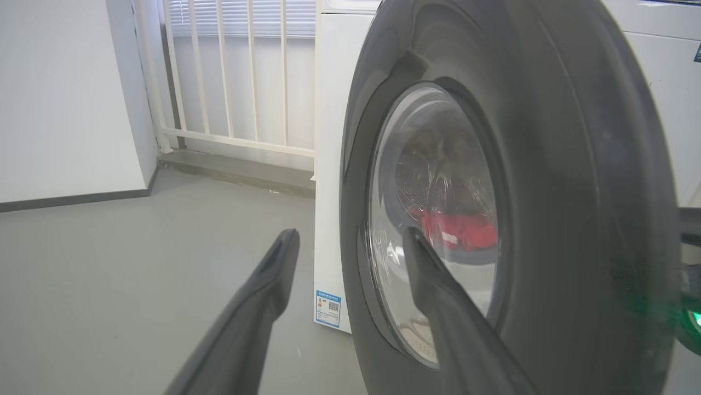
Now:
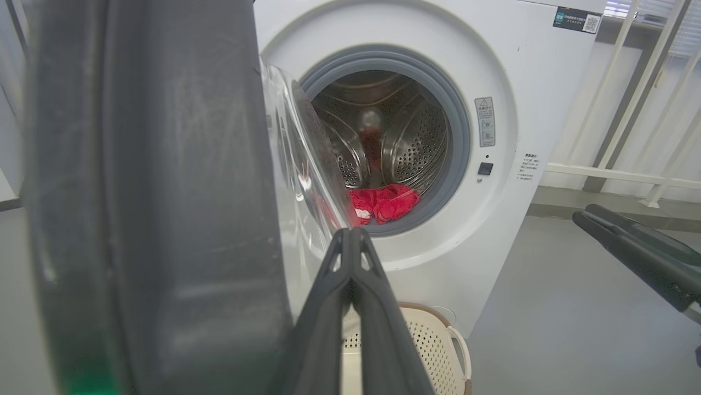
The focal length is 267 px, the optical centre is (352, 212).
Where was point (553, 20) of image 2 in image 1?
[695, 55]
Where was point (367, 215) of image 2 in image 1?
[455, 240]
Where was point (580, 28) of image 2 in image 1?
out of view
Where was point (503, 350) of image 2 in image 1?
out of view
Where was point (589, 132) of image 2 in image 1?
out of view
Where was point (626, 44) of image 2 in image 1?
out of view
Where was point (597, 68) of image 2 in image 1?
out of view
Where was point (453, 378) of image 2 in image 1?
out of view
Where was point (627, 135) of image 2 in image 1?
out of view
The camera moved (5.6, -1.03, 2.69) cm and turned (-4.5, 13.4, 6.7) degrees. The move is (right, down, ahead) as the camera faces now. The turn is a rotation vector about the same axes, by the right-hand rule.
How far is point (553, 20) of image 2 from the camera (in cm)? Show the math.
Match in image 1: (695, 55)
Lens distortion: too large to triangulate
Depth by eye ≈ 35.3 cm
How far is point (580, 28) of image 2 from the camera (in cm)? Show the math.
Match in image 1: out of view, so can't triangulate
Depth by eye ≈ 35.6 cm
